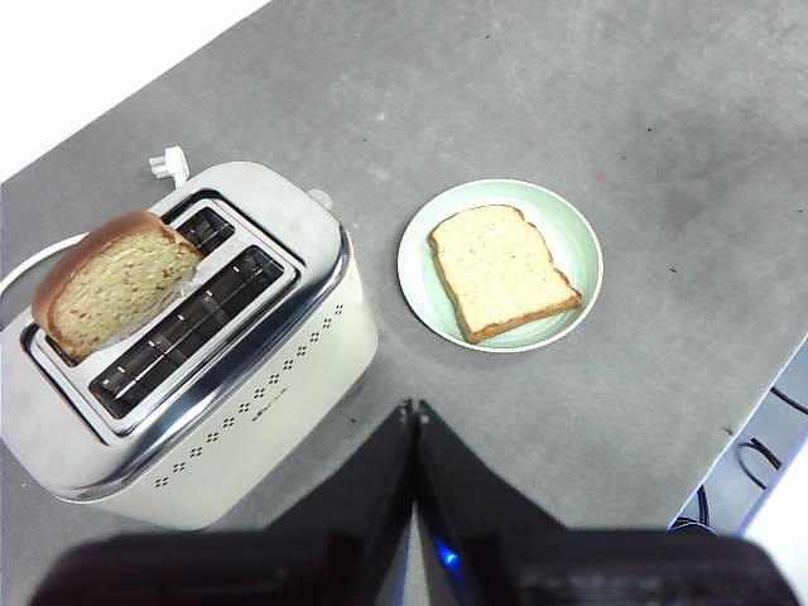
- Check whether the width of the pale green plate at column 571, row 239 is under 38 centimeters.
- yep
